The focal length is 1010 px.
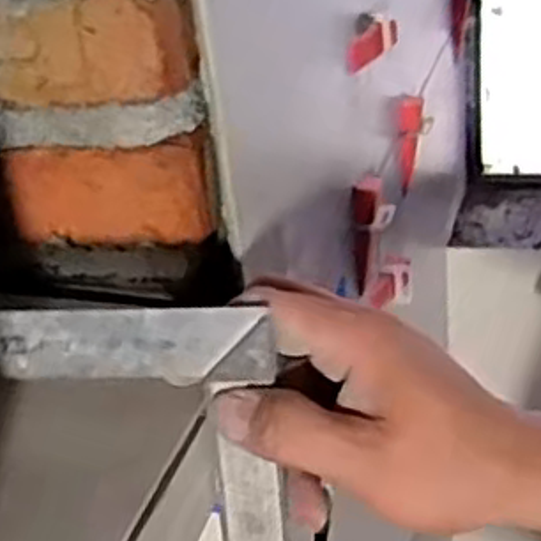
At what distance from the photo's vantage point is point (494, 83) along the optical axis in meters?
1.087

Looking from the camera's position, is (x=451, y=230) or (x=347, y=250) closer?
(x=347, y=250)

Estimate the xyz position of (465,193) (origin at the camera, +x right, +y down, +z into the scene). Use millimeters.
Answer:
(213, -83, 1118)

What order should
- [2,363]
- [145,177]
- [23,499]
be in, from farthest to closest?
1. [145,177]
2. [2,363]
3. [23,499]

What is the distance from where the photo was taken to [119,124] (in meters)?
0.423

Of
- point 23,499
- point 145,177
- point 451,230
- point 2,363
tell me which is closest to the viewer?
point 23,499

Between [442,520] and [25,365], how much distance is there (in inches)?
6.58

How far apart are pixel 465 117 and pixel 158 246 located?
72.7cm

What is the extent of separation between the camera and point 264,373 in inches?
14.56

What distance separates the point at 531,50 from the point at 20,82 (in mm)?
741

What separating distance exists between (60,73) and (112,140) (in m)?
0.034

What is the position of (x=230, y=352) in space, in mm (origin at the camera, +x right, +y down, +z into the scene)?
(-15, 30, 368)

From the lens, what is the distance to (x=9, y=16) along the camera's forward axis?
41.2 cm

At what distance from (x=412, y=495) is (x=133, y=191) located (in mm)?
178

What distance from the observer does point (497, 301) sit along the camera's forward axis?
1.004 metres

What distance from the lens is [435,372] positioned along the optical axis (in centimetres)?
36.1

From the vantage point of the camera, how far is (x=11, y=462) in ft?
1.173

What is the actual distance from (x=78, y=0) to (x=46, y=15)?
0.016 m

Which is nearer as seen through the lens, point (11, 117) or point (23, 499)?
point (23, 499)

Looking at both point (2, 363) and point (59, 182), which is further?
point (59, 182)

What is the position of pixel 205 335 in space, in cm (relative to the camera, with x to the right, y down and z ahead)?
(-2.4, 2.4, 37.0)

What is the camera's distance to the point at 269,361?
0.368 m

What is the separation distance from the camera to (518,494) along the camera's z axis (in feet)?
1.192
